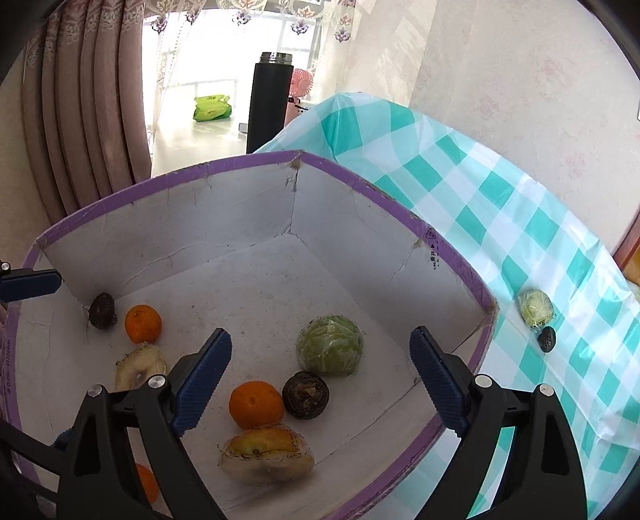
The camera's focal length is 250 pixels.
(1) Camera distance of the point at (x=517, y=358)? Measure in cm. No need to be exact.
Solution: 24
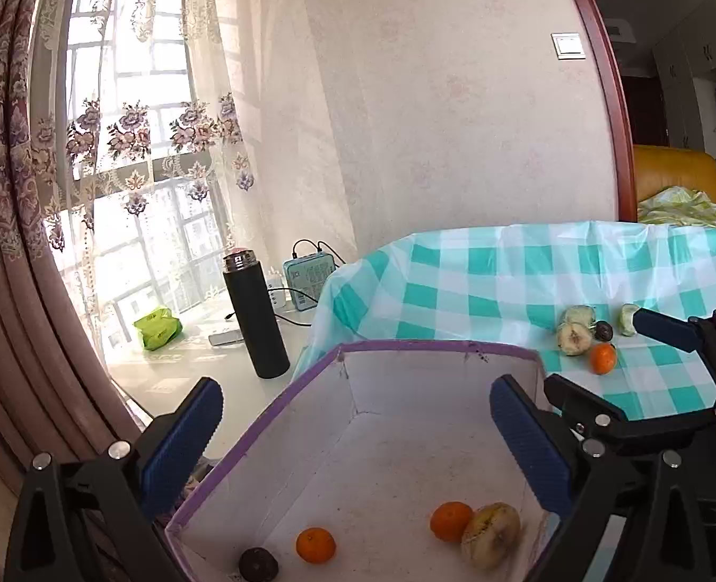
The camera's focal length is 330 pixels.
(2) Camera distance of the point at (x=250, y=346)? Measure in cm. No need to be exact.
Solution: 53
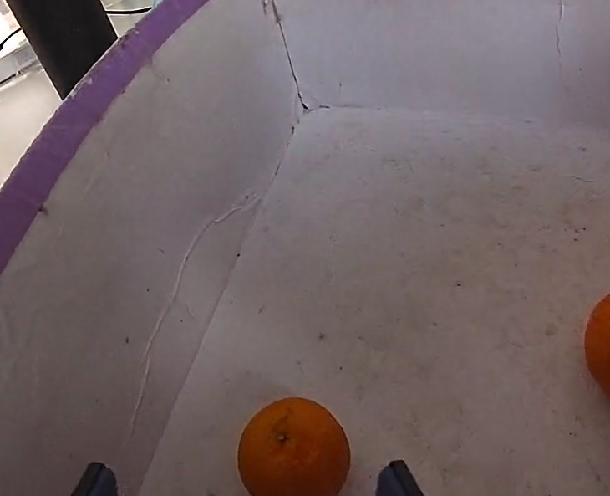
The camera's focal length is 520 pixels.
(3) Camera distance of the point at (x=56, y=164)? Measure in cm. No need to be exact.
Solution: 15
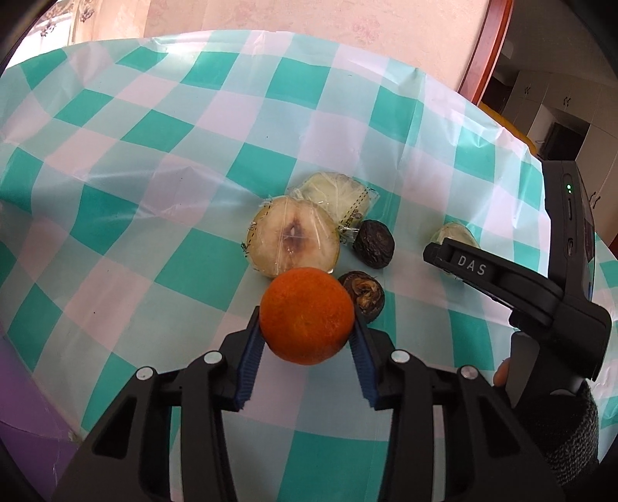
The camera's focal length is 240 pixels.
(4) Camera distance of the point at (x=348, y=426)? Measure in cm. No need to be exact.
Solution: 11
